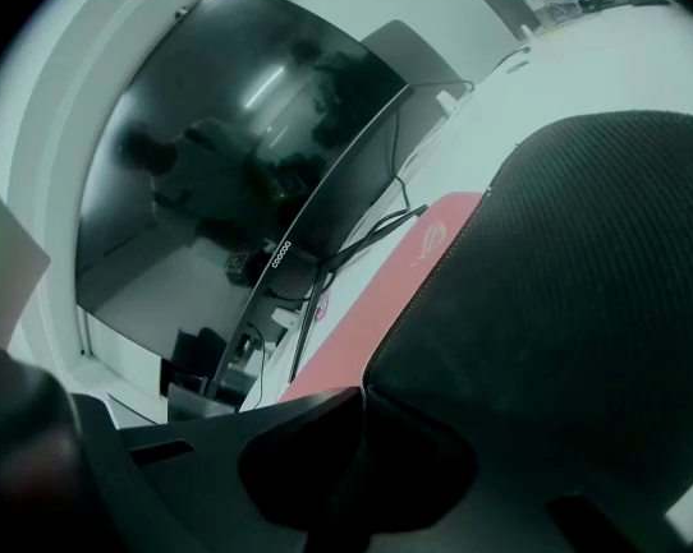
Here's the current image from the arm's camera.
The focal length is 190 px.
what depth is the point at 202,220 at
Use inches.
9.0

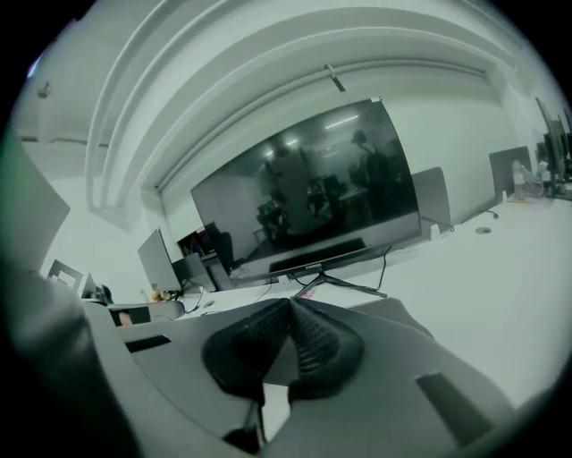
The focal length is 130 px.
what depth is the point at 194,284 at
Use inches.
28.9

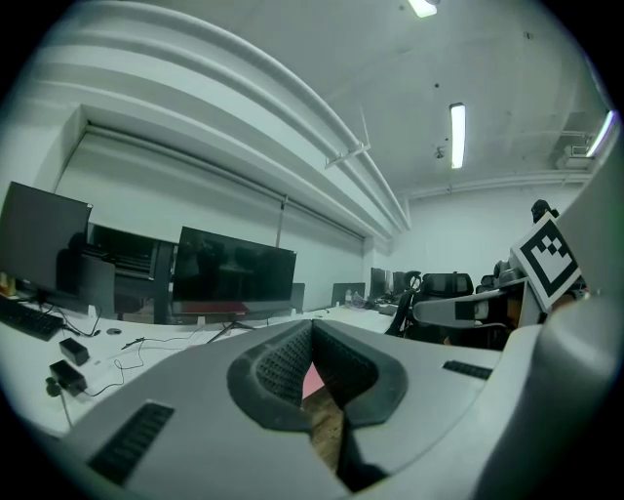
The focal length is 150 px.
what depth is the point at 260,320 at
Use inches.
33.8

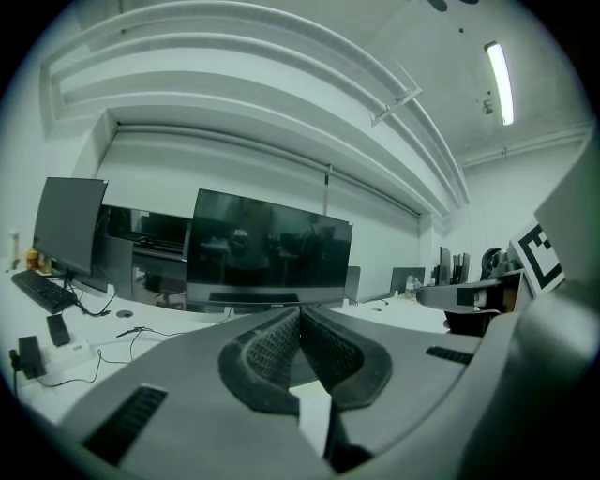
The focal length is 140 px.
what depth is the point at 306,223 at
Use inches.
21.1

